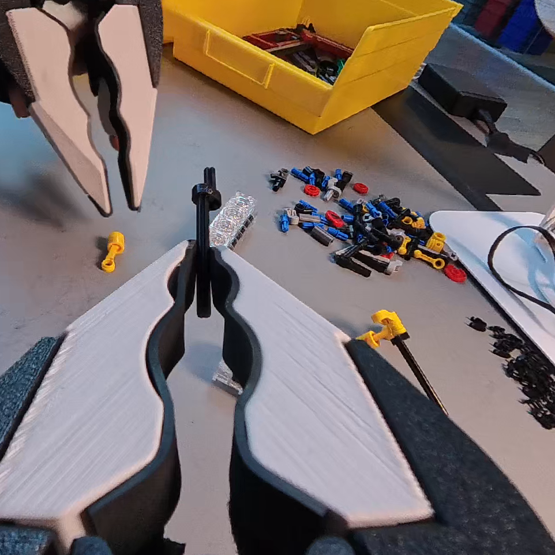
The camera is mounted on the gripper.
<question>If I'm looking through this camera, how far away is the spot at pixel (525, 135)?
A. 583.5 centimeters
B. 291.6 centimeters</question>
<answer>B</answer>
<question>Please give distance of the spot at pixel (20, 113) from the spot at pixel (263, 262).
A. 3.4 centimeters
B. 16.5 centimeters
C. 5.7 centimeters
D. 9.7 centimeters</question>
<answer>B</answer>
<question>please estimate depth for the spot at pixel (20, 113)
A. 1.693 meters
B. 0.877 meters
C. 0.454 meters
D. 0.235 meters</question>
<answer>D</answer>
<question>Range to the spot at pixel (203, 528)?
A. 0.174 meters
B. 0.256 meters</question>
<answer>A</answer>
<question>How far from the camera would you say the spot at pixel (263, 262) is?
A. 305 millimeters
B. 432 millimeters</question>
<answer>A</answer>
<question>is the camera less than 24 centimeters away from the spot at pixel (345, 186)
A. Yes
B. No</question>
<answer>B</answer>
